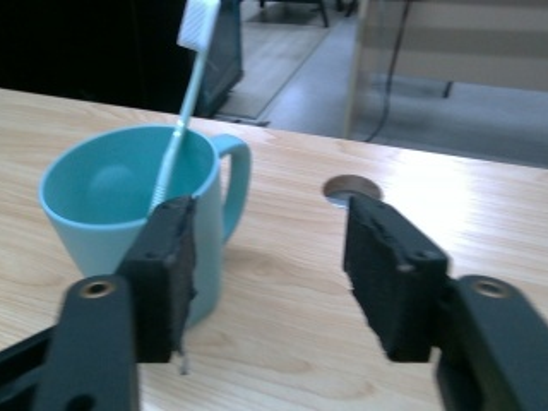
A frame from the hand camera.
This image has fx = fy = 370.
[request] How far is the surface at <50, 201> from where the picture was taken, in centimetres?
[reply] The surface at <50, 201> sits about 16.5 cm away.
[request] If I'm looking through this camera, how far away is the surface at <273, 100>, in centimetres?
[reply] Roughly 198.5 cm.
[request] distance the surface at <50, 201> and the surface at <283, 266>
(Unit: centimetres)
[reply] My estimate is 15.2 cm.
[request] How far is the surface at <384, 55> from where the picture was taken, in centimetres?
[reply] Roughly 132.6 cm from the viewpoint.
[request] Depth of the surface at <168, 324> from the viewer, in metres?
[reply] 0.072 m, roughly.
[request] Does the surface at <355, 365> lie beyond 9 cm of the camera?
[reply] Yes
